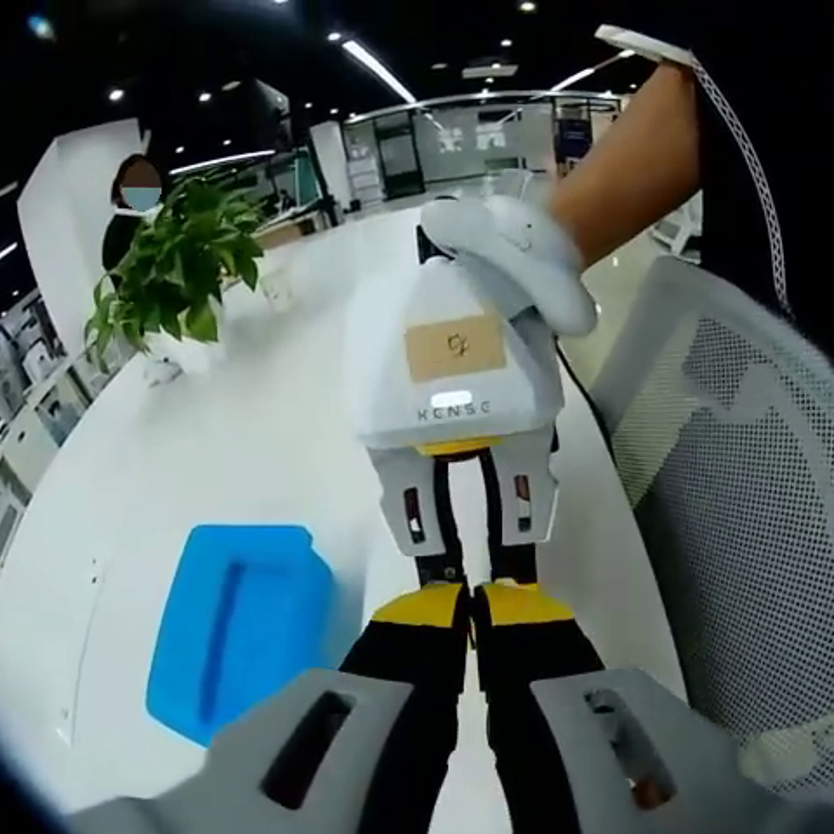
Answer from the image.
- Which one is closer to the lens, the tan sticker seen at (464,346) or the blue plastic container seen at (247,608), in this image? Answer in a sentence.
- In this photo, of the tan sticker seen at (464,346) and the blue plastic container seen at (247,608), the one closer to the camera is the tan sticker.
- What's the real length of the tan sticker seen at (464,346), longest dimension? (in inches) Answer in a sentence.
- Tip to tip, the tan sticker seen at (464,346) measures about 1.1 in.
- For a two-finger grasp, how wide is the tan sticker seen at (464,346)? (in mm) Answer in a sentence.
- In reality, the tan sticker seen at (464,346) is 16 mm wide.
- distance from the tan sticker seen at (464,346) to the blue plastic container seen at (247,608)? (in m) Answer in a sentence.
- Between the tan sticker seen at (464,346) and the blue plastic container seen at (247,608), the distance is 0.271 m.
